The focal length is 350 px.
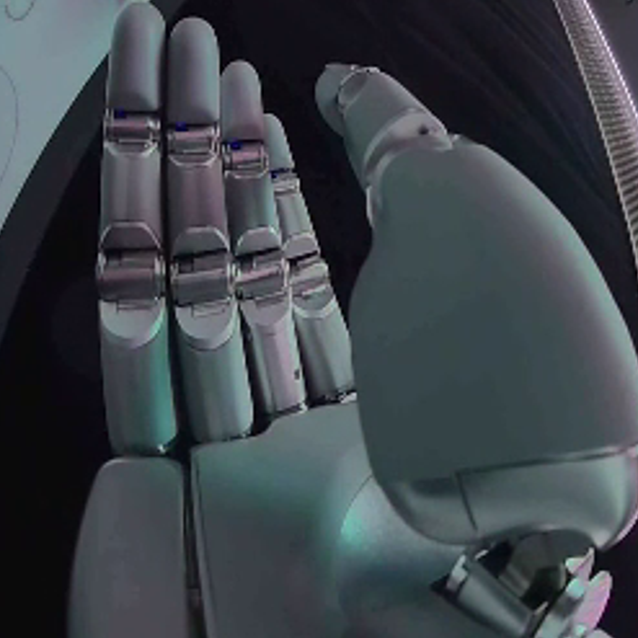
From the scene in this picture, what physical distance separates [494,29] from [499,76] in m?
0.302

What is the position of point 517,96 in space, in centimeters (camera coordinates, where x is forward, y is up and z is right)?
(114.0, 70.3, 82.3)

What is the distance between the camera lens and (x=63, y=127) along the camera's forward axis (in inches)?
8.34

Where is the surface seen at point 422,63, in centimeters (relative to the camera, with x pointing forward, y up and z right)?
(92.1, 63.5, 31.9)

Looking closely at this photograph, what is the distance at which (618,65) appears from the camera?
135.6 centimetres

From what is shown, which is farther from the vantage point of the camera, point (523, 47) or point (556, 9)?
point (556, 9)

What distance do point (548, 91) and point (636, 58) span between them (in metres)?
0.803

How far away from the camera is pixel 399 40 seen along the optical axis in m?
0.900

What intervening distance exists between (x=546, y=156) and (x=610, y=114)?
1.012 metres

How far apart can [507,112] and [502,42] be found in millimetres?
420

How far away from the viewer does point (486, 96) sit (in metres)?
1.037

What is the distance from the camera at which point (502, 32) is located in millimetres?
1238

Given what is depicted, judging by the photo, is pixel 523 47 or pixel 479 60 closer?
pixel 479 60

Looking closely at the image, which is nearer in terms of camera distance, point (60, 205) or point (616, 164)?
point (60, 205)

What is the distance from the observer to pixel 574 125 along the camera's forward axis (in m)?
1.334

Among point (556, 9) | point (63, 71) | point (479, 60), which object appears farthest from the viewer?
point (556, 9)

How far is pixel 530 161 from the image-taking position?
1.064 m

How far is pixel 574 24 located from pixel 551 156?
5.180 feet

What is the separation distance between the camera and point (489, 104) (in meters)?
1.035

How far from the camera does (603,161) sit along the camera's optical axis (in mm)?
1408

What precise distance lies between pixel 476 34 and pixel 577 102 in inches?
35.14

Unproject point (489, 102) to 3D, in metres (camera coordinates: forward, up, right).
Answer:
(1.037, 0.607, 0.615)

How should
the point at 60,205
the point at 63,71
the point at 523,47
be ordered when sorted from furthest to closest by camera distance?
the point at 523,47 → the point at 60,205 → the point at 63,71
